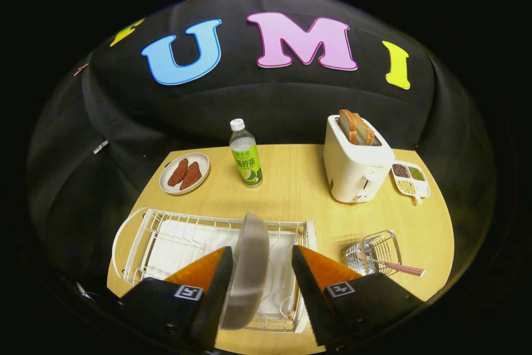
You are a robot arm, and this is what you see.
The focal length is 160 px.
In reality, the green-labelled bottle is 0.057 m wide.
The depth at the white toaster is 0.264 m.
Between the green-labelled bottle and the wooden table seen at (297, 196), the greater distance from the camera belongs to the wooden table.
